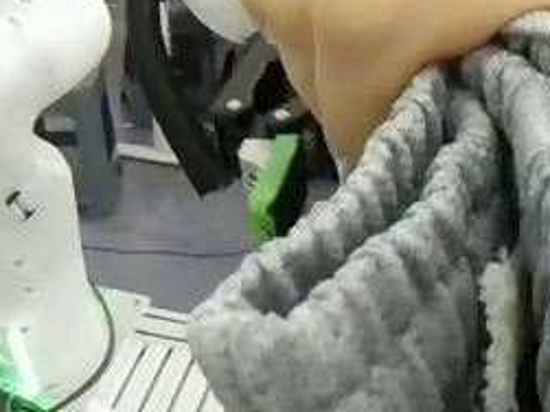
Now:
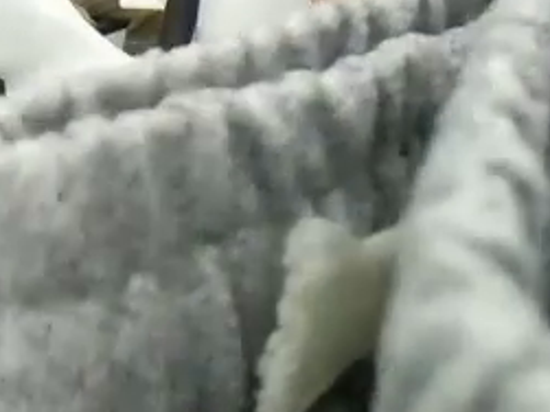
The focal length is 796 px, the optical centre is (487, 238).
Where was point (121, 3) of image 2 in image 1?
out of view
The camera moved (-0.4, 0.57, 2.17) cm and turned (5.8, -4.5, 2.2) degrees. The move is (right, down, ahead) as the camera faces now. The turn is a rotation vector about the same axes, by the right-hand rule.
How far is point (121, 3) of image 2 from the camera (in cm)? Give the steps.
In image 1: out of view, so can't triangulate
Depth by eye ≈ 227.6 cm
